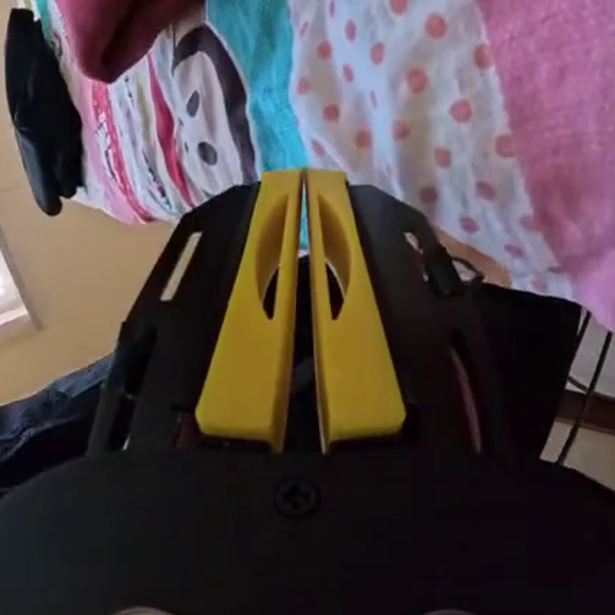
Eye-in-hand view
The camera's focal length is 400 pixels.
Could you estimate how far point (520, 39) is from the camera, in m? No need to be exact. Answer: Approximately 0.09 m.
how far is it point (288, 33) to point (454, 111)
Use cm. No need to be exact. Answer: Approximately 9 cm.
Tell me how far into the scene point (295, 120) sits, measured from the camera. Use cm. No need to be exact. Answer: Depth: 17 cm.
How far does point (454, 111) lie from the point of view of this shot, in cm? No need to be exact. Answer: Around 11 cm.
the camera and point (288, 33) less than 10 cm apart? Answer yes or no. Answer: no
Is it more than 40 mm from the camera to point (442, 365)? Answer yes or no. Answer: yes
